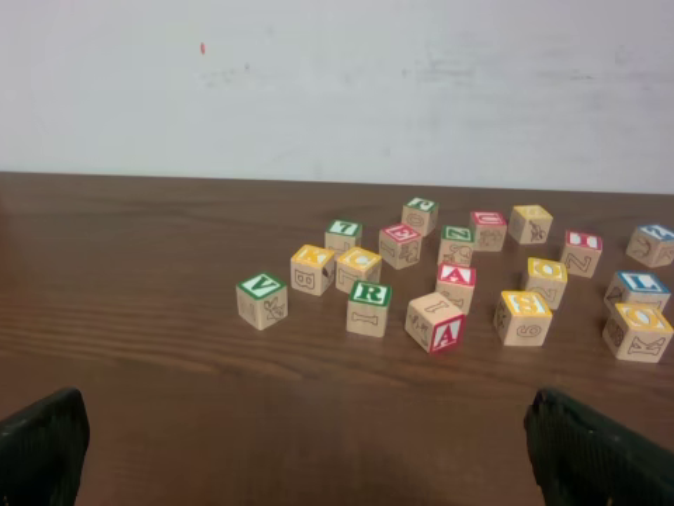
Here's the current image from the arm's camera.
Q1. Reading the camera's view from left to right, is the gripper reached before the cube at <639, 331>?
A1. yes

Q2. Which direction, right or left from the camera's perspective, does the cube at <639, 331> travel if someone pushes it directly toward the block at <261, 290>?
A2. left

